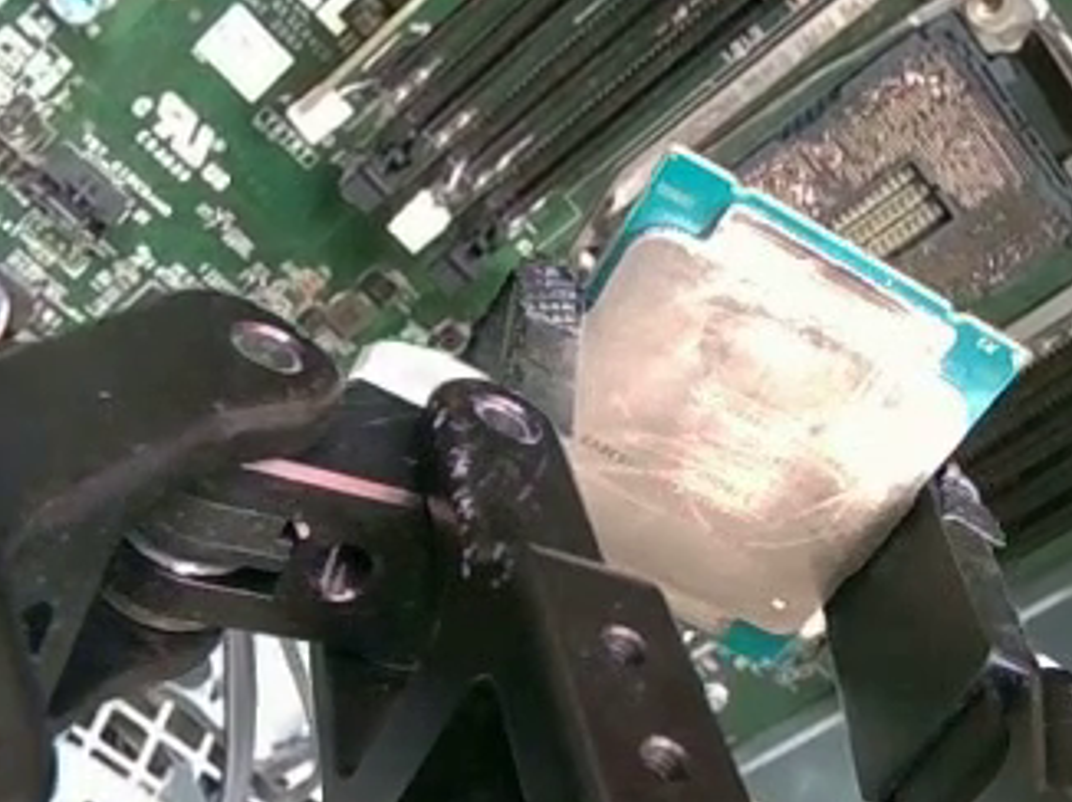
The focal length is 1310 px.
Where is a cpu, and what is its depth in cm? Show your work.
Pixel: (784, 389)
Edge pixels: (584, 319), (906, 512)
Size in pixels = sqrt((906 - 584)^2 + (512 - 319)^2) = 375 px
Real size ≈ 4.2 cm
Depth = focal length * real size / size in pixels = 1310 * 4.2 / 375 = 14.7 cm
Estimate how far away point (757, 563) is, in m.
0.147
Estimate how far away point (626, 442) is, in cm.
14.0
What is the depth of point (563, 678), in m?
0.083
